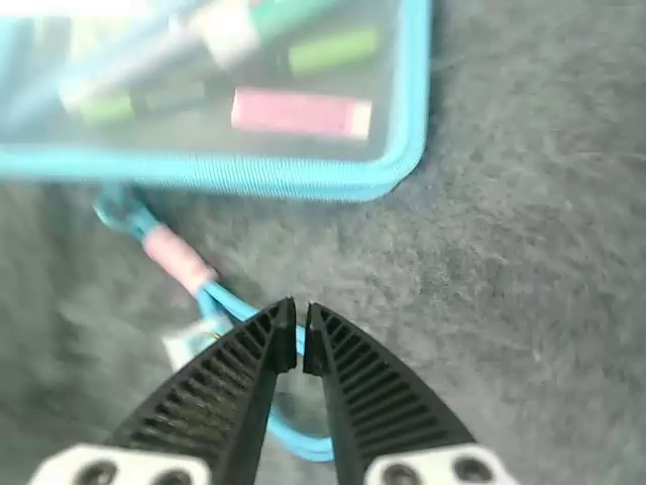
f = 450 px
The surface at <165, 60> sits 22.4 centimeters from the camera.
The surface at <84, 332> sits 20.9 centimeters from the camera.
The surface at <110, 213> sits 21.0 centimeters from the camera.
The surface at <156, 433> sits 8.2 centimeters from the camera.
